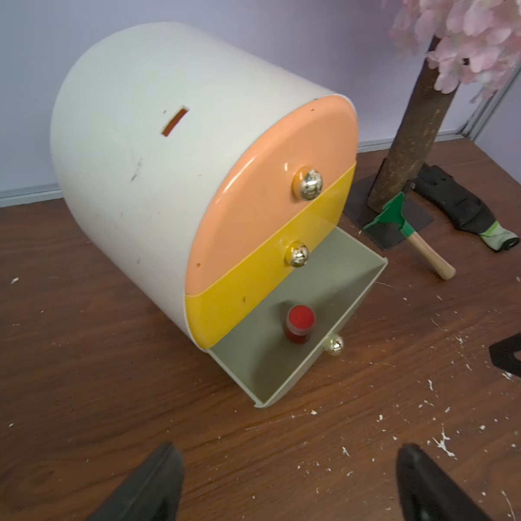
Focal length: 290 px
What side-to-side motion aligns the claw with the red paint can located at (300, 324)?
-> 1.8 centimetres to the right
how far forward must the claw go to be level with the red paint can located at (300, 324)
A: 10.7 centimetres B: 21.7 centimetres
-> B
